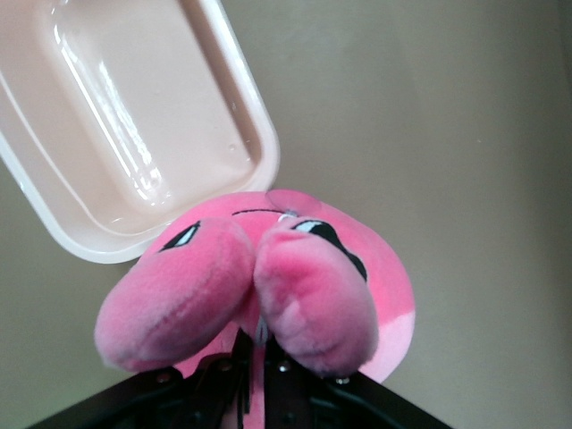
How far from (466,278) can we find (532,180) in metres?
0.161

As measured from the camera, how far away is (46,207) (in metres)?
0.344

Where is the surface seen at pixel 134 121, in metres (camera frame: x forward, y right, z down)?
(0.445, -0.199, -0.123)

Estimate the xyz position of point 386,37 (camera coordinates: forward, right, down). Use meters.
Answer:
(0.427, 0.122, -0.223)

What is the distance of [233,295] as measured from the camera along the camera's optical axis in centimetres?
11.0

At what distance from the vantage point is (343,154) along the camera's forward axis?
0.460 meters

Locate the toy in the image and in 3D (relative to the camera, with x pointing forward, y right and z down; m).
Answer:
(268,277), at (0.110, -0.006, 0.020)

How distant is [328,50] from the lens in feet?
1.410

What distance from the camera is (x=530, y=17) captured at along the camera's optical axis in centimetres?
42.5

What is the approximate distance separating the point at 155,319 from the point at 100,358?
52.6 centimetres

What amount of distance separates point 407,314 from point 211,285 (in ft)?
0.338

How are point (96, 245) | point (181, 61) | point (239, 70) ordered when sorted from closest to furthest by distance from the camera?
point (239, 70) < point (96, 245) < point (181, 61)

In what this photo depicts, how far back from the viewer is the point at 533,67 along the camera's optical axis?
438 millimetres

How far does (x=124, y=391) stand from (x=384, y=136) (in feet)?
1.393

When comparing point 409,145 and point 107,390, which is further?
point 409,145

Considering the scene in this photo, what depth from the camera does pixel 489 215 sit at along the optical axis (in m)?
0.481

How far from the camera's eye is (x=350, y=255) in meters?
0.135

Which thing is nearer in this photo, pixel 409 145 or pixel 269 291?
pixel 269 291
